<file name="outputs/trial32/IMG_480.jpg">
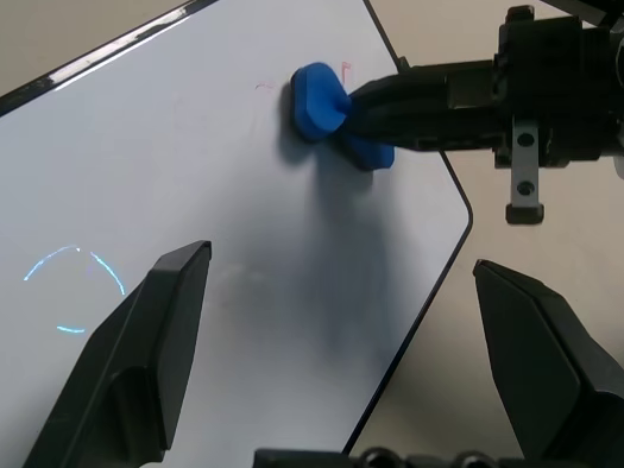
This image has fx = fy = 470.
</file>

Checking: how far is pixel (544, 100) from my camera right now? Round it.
0.20 m.
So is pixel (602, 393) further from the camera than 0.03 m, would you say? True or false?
True.
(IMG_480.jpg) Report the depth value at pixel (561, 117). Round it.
0.20 m.
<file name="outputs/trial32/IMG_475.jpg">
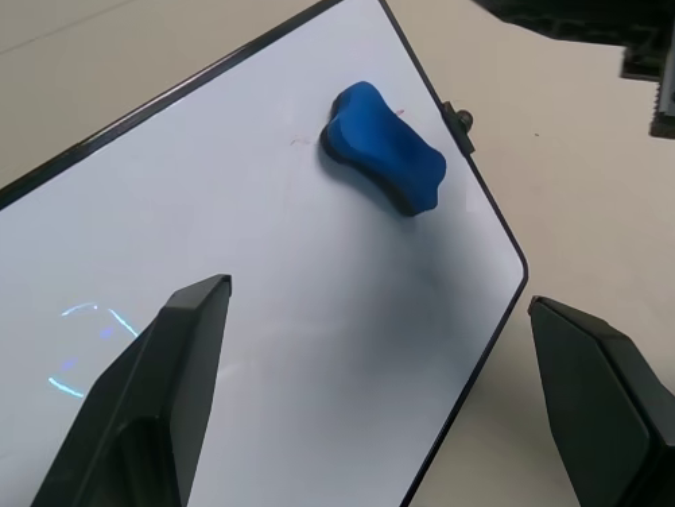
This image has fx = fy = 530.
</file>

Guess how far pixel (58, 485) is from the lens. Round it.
0.07 m.
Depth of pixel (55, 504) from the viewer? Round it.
0.06 m.
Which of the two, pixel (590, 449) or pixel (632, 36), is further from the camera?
Pixel (632, 36).
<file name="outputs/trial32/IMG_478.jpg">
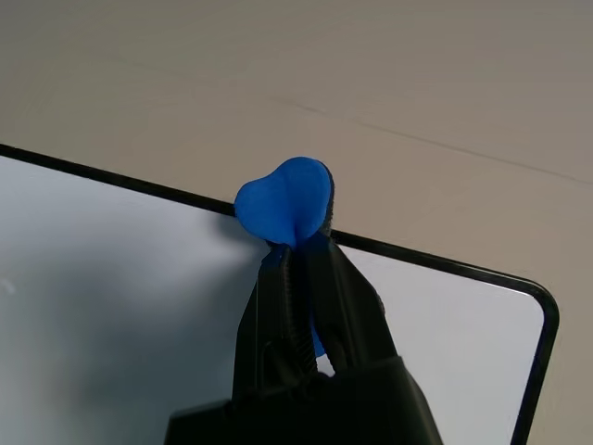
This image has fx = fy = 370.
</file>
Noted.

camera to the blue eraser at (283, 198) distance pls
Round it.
0.13 m.
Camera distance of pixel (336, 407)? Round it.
0.06 m.
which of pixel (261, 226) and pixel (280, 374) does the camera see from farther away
Pixel (261, 226).
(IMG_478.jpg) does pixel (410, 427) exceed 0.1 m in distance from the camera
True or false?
False.
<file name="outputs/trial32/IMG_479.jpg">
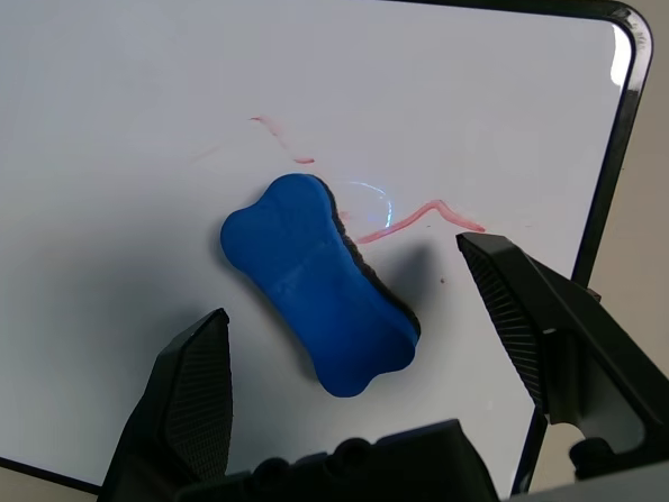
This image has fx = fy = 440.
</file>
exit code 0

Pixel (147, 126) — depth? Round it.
0.18 m.
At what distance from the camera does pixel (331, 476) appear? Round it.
0.06 m.
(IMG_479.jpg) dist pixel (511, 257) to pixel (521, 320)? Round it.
0.02 m.
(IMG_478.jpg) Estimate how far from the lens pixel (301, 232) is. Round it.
0.12 m.
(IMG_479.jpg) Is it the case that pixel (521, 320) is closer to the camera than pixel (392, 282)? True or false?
True.
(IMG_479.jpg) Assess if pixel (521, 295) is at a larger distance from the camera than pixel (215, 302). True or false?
False.
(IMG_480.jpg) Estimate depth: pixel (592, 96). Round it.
0.19 m.
